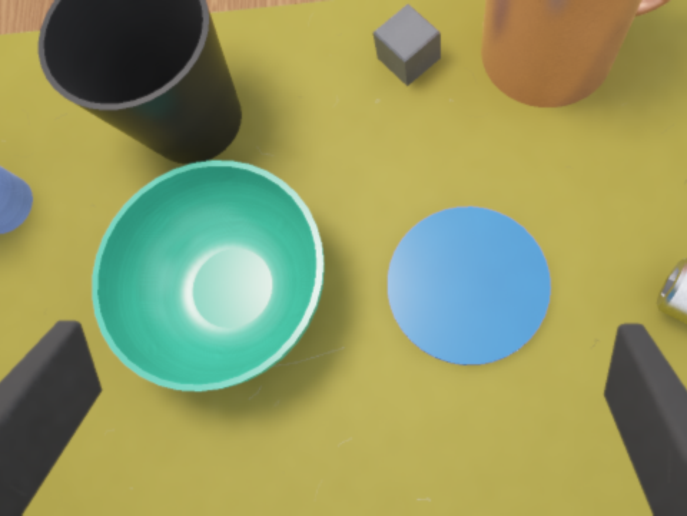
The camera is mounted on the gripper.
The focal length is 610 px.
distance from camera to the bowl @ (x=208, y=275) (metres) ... 0.36
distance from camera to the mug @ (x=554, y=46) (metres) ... 0.30
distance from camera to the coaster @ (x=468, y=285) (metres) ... 0.33
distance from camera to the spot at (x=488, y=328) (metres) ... 0.33
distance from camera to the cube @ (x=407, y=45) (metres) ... 0.35
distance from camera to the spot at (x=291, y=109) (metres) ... 0.39
